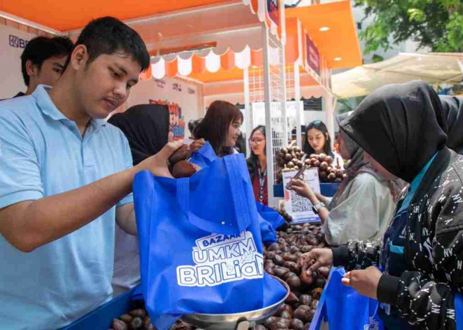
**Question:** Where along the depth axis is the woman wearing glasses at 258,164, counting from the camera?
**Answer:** Maybe 420 centimeters.

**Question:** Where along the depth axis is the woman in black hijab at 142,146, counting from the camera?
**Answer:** Maybe 236 centimeters.

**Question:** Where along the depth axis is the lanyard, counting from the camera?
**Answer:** Maybe 413 centimeters.

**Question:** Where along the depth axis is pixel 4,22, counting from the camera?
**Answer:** Maybe 382 centimeters.

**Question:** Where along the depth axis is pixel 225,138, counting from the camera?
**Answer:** Maybe 313 centimeters.

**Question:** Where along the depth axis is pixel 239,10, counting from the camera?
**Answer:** Maybe 369 centimeters.

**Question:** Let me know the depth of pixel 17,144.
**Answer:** Close to 161 centimeters.

